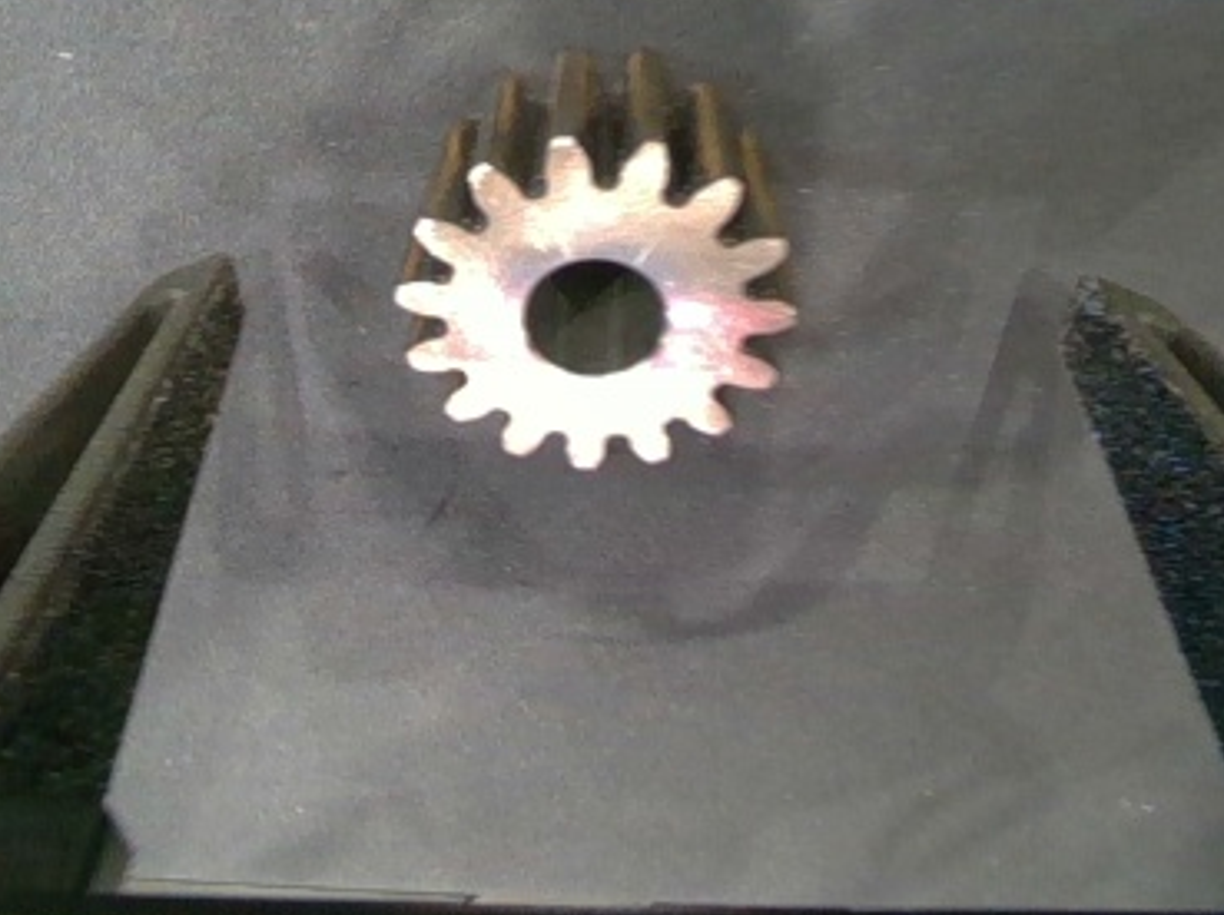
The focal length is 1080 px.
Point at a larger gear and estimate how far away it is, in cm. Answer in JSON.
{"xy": [575, 223], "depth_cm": 10.7}
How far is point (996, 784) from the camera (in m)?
0.202
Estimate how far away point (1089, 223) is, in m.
0.134
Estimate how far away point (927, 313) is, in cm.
14.2
